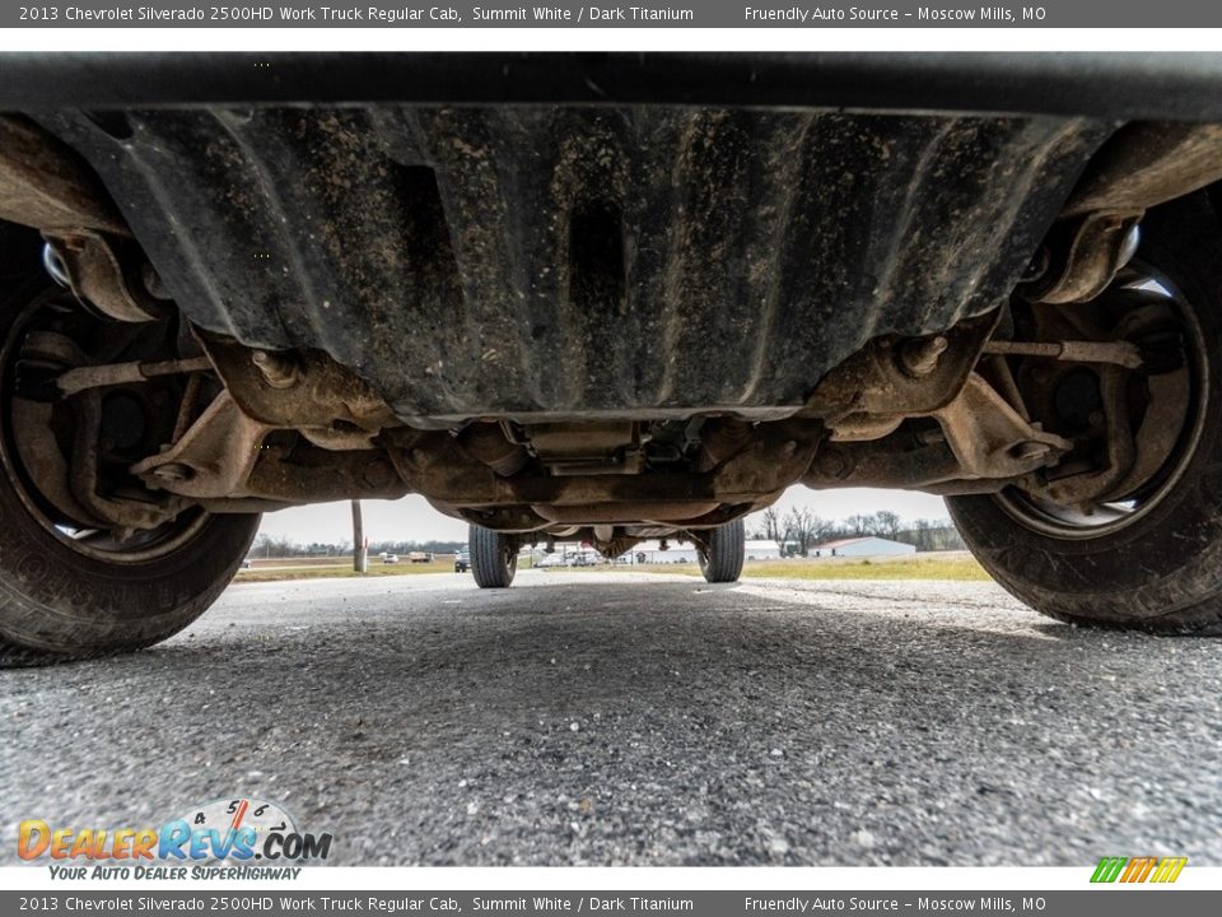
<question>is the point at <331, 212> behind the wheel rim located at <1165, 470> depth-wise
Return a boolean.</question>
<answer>false</answer>
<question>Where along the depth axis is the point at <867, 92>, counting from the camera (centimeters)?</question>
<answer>39.8 cm</answer>
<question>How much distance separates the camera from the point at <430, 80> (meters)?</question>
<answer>0.384 m</answer>
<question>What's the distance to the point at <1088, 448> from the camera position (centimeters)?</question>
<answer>93.1 cm</answer>
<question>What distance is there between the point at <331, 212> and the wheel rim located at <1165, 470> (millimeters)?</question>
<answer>1004 mm</answer>
